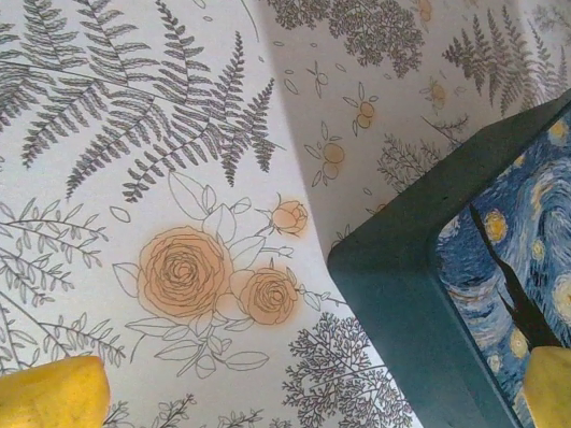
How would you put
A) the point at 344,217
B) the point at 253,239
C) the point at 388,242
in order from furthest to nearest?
1. the point at 344,217
2. the point at 253,239
3. the point at 388,242

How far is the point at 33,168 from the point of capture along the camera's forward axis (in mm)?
166

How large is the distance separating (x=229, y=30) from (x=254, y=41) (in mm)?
13

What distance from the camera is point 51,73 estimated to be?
0.174 metres

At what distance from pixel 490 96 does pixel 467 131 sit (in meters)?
0.041

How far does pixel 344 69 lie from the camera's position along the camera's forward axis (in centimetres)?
23.8

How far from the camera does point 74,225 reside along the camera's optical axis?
6.66 inches

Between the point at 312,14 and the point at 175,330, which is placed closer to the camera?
the point at 175,330

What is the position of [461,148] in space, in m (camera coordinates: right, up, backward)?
(0.109, 0.040, -0.254)

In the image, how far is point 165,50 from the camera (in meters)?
0.195

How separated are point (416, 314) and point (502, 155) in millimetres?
83

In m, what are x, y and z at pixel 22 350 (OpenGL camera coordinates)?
(-0.096, -0.050, -0.156)

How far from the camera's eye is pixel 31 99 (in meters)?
0.170

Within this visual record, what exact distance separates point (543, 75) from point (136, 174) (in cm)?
31.7

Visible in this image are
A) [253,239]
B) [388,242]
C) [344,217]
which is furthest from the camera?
[344,217]

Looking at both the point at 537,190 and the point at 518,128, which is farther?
the point at 518,128

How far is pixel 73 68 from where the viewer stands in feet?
0.583

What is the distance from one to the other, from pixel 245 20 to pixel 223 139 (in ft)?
0.214

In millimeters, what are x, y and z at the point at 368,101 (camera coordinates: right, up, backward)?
(48, 65, -241)

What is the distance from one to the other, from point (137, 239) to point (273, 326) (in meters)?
0.073

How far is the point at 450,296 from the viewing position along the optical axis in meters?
0.148

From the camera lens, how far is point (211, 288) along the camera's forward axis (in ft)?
0.616

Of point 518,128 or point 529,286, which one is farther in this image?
point 518,128
